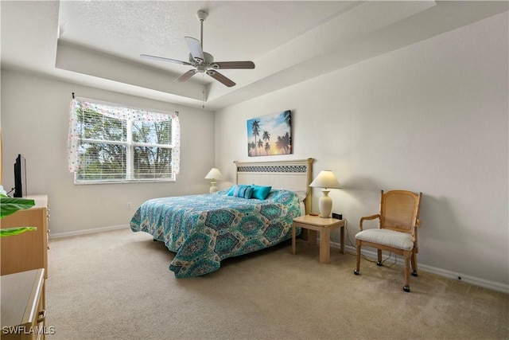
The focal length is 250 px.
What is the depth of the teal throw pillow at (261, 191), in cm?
395.5
